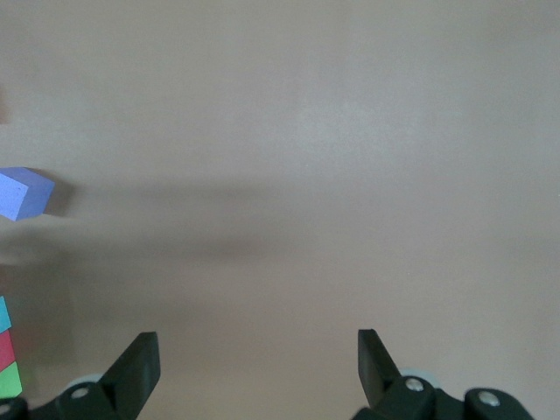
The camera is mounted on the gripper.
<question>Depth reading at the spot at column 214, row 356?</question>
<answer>61.1 centimetres.</answer>
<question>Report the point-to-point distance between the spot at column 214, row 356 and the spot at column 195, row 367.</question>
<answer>4.2 centimetres.</answer>
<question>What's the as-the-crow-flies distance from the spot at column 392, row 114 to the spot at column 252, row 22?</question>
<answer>26.3 centimetres.</answer>
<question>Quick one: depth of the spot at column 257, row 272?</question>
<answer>58.5 centimetres.</answer>
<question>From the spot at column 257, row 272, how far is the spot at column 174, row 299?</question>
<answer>15.5 centimetres.</answer>
